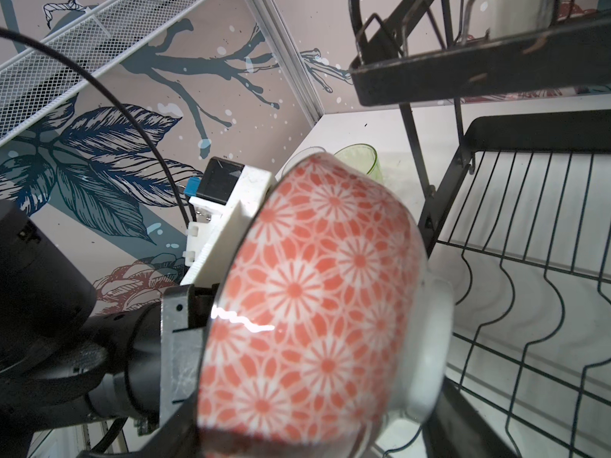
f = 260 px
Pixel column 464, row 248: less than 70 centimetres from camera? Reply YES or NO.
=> YES
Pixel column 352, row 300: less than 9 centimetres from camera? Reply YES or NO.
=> YES
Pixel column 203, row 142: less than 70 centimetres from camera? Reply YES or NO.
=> YES
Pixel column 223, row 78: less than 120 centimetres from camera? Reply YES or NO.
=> YES
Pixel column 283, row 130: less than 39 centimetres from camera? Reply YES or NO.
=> NO
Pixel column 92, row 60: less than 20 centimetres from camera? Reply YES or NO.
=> NO
